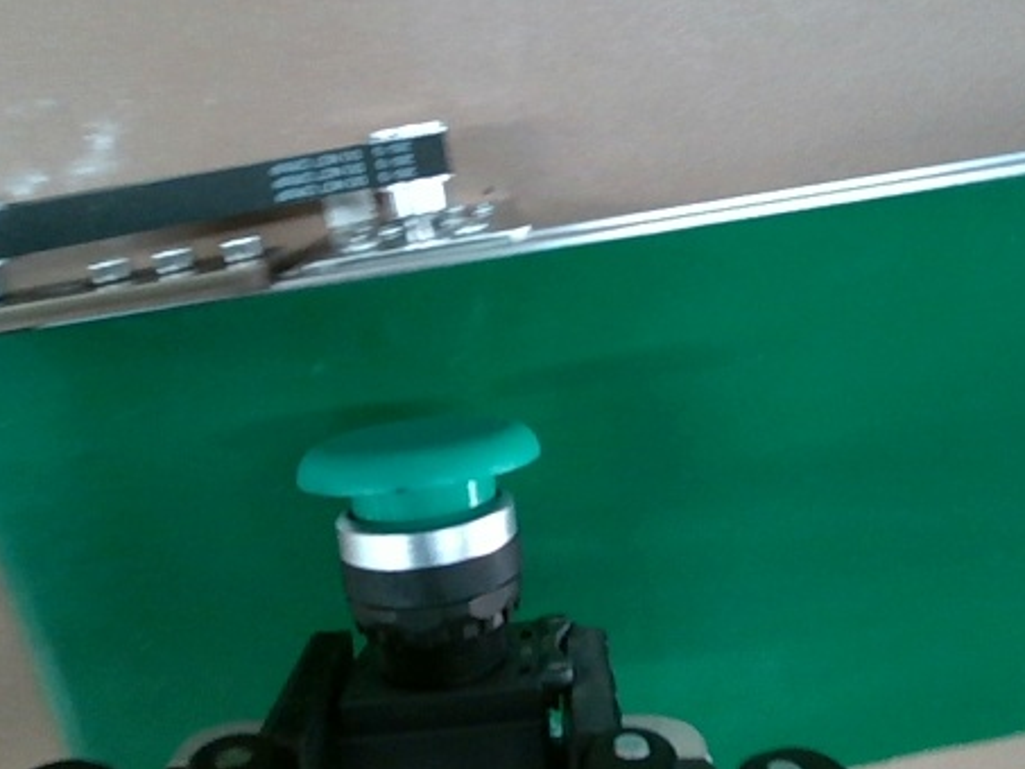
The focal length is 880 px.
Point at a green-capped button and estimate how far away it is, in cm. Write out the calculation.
Pixel: (417, 473)
Endpoints: (308, 490), (536, 455)
Apparent size = √((536 − 308)² + (490 − 455)²) = 231 px
Physical size ≈ 3.9 cm
Depth = focal length × physical size ÷ apparent size = 880 × 3.9 ÷ 231 = 14.9 cm
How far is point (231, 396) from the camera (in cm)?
18.8
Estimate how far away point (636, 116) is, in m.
0.247
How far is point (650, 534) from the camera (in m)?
0.203
